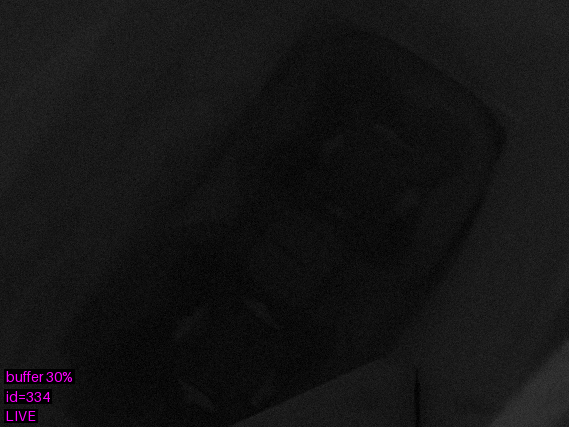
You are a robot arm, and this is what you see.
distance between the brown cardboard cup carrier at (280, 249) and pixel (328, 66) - 80 mm
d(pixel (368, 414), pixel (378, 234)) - 251 mm
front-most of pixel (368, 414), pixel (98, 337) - pixel (368, 414)
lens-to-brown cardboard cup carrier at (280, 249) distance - 324 mm
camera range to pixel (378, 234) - 328 mm
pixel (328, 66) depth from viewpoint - 312 mm
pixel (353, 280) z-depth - 321 mm
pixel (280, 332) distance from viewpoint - 325 mm
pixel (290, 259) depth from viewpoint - 324 mm
